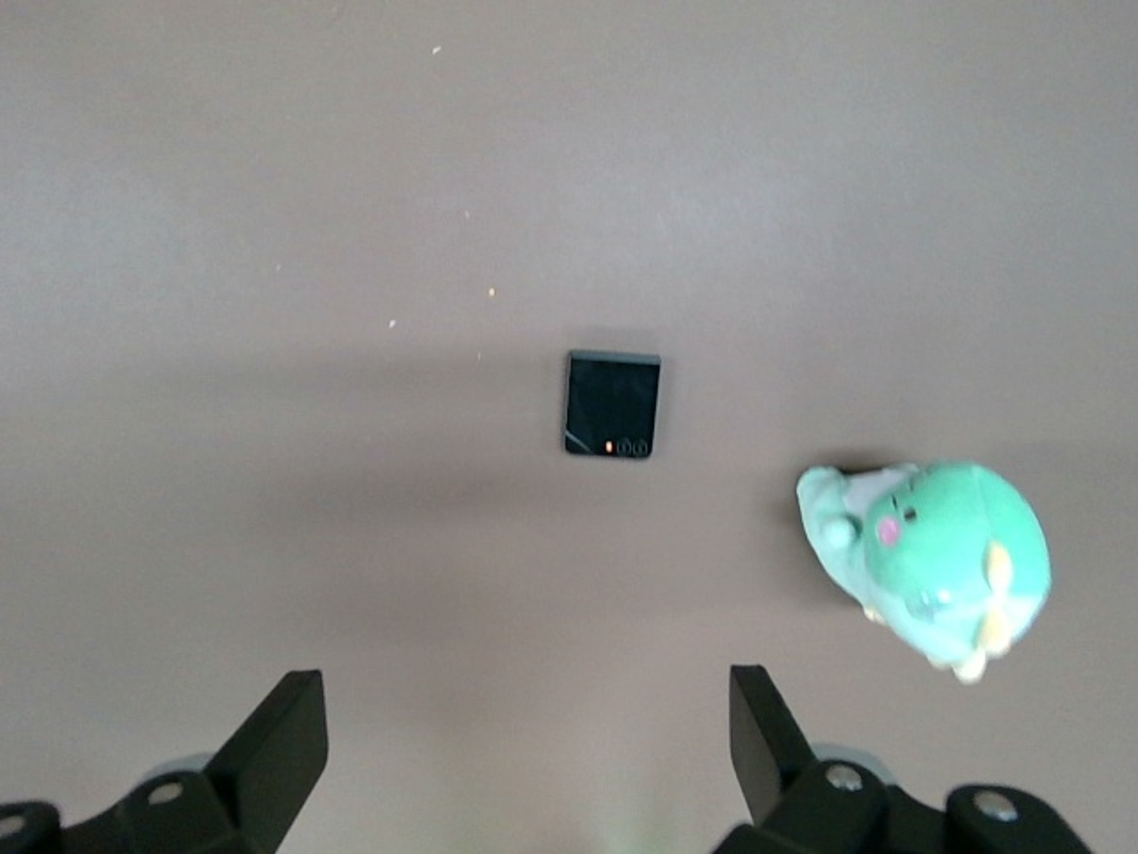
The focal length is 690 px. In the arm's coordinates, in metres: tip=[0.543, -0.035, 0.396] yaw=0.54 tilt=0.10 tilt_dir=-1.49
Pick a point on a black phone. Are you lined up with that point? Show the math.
Black phone: at (610, 404)
Going straight down, the gripper lands at: (576, 405)
Error right in the picture ≈ 0.027 m
Error up in the picture ≈ 0.000 m
Picture right, in the arm's axes = (cos(yaw), sin(yaw)) = (cos(0.54), sin(0.54)) = (0.858, 0.514)
Picture up, in the arm's axes = (-sin(yaw), cos(yaw)) = (-0.514, 0.858)
Move = error right × picture right + error up × picture up = 0.027 × (0.858, 0.514) + 0.000 × (-0.514, 0.858) = (0.023, 0.014) m
Goal = tip + move = (0.543, -0.035) + (0.023, 0.014) = (0.566, -0.021) m
Length of the move = √(0.023² + 0.014²) = 0.027 m
Lined up (within 0.02 m)? 0.027 ≥ 0.02, so no
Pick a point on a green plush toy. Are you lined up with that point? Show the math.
Green plush toy: at (934, 561)
Going straight down, the gripper lands at: (576, 405)
Error right in the picture ≈ 0.215 m
Error up in the picture ≈ -0.069 m
Picture right, in the arm's axes = (cos(yaw), sin(yaw)) = (cos(0.54), sin(0.54)) = (0.858, 0.514)
Picture up, in the arm's axes = (-sin(yaw), cos(yaw)) = (-0.514, 0.858)
Move = error right × picture right + error up × picture up = 0.215 × (0.858, 0.514) + (-0.069) × (-0.514, 0.858) = (0.220, 0.051) m
Goal = tip + move = (0.543, -0.035) + (0.220, 0.051) = (0.763, 0.016) m
Length of the move = √(0.220² + 0.051²) = 0.226 m
Lined up (within 0.02 m)? 0.226 ≥ 0.02, so no
